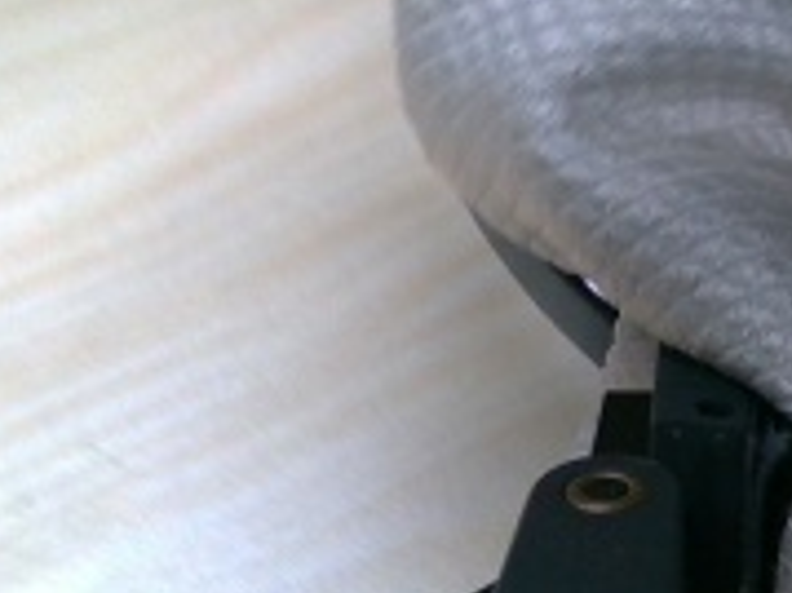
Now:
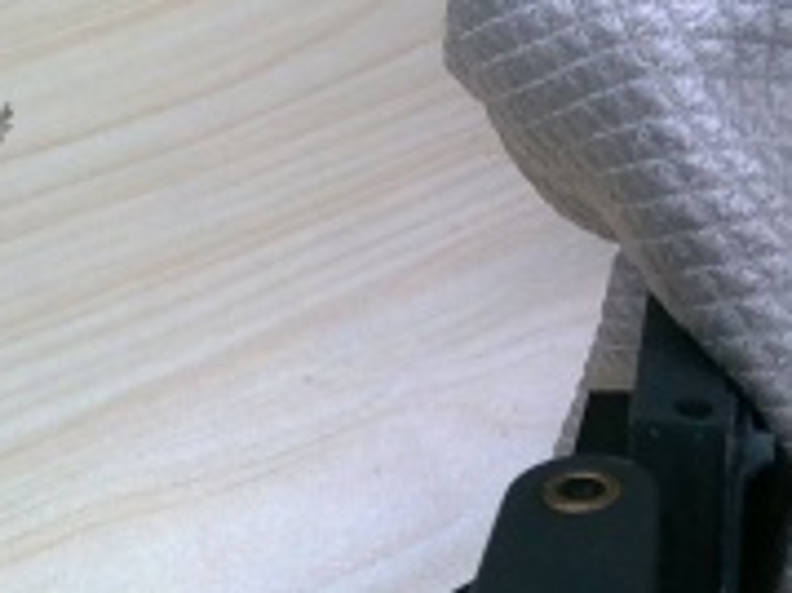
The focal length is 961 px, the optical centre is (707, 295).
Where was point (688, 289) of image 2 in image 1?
moved
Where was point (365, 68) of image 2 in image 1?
out of view
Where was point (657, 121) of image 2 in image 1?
moved
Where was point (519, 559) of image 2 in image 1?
on the gripper
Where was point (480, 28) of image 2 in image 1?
moved
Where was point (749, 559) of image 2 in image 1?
on the gripper
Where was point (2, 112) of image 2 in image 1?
out of view
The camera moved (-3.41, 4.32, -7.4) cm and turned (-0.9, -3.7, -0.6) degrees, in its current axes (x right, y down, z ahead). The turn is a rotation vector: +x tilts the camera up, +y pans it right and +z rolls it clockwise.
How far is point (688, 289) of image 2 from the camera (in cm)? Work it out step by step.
In image 1: it moved, so can't triangulate
Estimated depth ≈ 8.6 cm
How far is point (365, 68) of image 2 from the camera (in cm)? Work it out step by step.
In image 1: out of view, so can't triangulate
Estimated depth ≈ 24.8 cm
